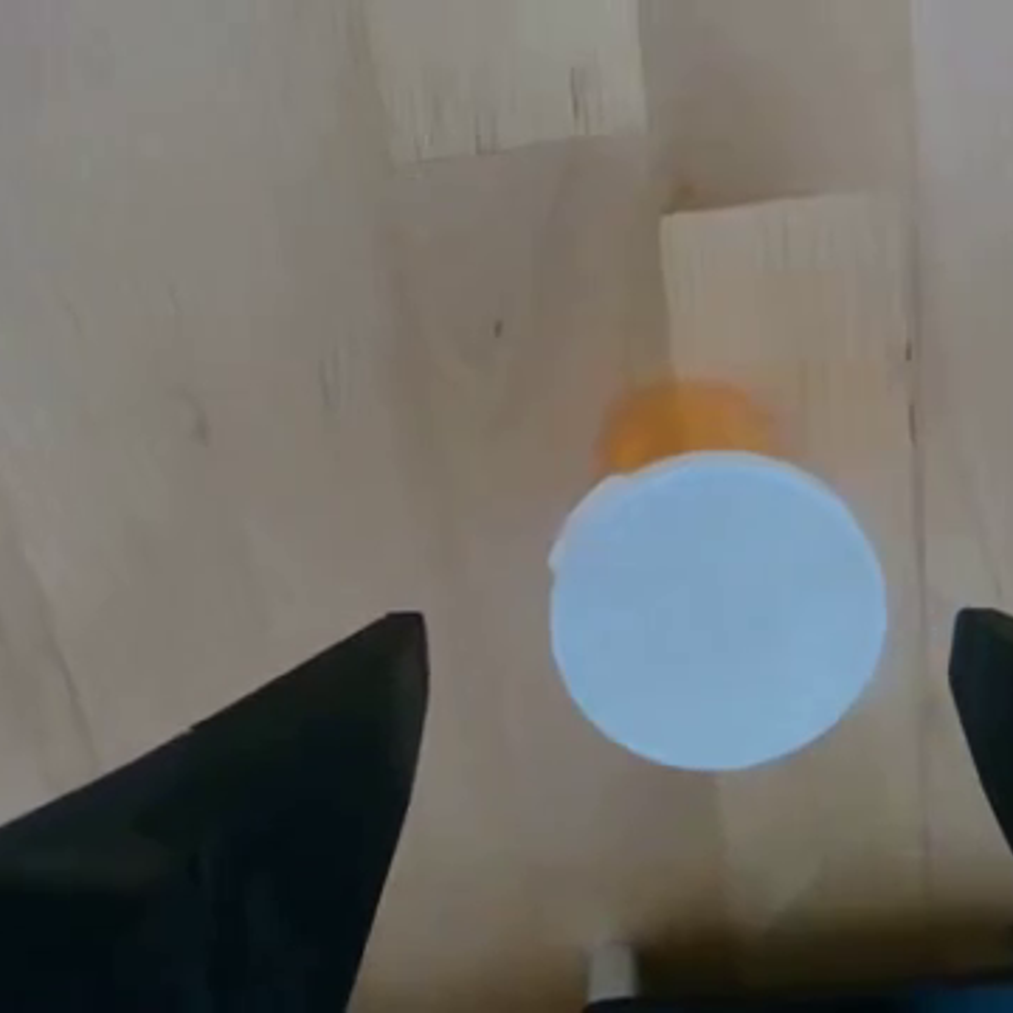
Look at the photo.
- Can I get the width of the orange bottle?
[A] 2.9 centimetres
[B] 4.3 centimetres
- B
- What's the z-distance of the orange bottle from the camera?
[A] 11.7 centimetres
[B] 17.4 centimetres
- A
